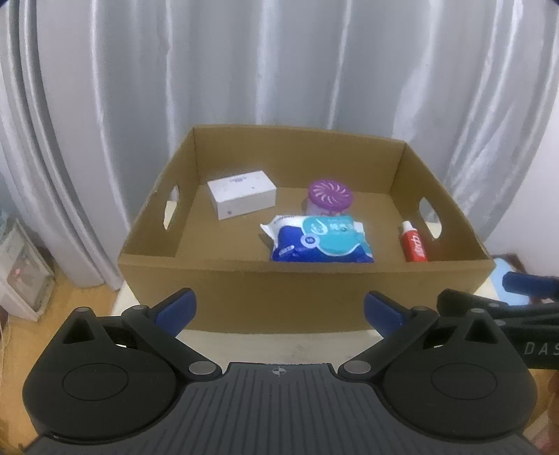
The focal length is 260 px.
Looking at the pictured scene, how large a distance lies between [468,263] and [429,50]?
40.4 centimetres

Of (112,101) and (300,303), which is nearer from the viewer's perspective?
(300,303)

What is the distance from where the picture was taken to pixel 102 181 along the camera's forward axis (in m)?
0.45

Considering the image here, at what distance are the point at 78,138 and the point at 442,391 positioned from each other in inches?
22.85

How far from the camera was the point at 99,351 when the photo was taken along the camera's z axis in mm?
60

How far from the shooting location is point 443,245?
12.13 inches

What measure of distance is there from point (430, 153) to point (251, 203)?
1.383ft

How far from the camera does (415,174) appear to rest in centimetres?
37.3

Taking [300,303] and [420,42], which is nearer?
[300,303]

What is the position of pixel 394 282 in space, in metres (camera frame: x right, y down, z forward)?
(0.096, 0.039, 0.202)

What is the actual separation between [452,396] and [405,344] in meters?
0.03

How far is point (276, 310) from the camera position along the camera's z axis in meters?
0.23

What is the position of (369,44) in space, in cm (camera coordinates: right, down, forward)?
(15.7, -33.5, 35.0)

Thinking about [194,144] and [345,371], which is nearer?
[345,371]

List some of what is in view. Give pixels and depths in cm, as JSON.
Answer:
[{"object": "white carton", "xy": [242, 193], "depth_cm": 36.8}, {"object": "open cardboard box", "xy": [245, 284], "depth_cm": 19.5}, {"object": "red toothpaste tube", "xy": [413, 245], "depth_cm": 34.1}, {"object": "purple-lidded jar", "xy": [330, 196], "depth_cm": 35.4}]

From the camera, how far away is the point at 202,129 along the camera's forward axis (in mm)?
363

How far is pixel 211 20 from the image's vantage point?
0.31 metres

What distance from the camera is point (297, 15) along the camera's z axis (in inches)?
12.57
